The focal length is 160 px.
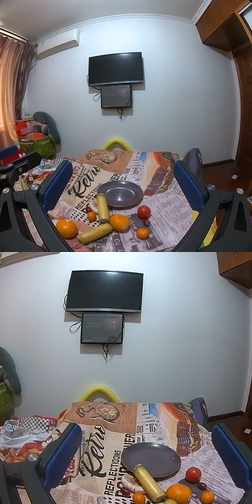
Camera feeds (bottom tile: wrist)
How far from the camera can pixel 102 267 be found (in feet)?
4.332

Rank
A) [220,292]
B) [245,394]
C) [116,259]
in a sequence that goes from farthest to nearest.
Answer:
[245,394]
[220,292]
[116,259]

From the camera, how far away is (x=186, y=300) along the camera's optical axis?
150.8cm

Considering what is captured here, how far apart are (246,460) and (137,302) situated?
60.55 inches

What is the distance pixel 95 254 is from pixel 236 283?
195.2cm

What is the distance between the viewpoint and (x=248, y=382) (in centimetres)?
181.4

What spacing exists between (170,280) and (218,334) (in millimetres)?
884

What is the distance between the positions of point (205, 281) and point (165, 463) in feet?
6.535

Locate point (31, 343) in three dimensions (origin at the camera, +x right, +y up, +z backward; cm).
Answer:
(-98.5, 34.3, -136.6)

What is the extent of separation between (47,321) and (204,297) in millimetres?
1761

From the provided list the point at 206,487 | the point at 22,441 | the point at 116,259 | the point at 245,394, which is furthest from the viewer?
the point at 245,394

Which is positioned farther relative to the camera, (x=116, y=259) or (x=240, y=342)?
(x=240, y=342)

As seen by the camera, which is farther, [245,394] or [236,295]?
[245,394]

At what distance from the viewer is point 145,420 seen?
0.733 meters

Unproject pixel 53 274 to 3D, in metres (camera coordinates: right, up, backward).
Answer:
(-0.813, 1.082, -1.257)

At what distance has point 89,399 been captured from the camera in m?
1.543

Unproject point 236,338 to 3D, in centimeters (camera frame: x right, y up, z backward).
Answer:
(148.4, 56.4, -169.3)

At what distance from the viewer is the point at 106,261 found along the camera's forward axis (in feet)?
4.300

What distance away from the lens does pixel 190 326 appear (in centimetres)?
157.0

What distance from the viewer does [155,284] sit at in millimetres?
1430

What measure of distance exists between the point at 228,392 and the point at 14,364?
8.702 feet

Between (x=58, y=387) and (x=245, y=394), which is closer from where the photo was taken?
(x=58, y=387)

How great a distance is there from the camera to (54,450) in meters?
0.081
